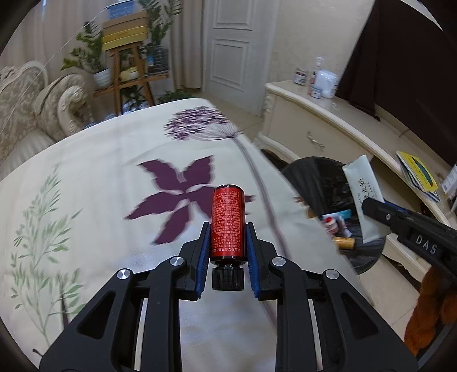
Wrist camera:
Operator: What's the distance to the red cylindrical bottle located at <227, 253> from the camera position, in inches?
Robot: I'd estimate 3.8 in.
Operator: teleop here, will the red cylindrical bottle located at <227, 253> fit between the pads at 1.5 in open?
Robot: Yes.
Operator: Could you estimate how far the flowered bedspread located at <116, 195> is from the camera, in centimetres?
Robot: About 17.9 cm from the camera.
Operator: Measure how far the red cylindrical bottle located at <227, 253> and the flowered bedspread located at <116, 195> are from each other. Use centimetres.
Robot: approx 15.9 cm
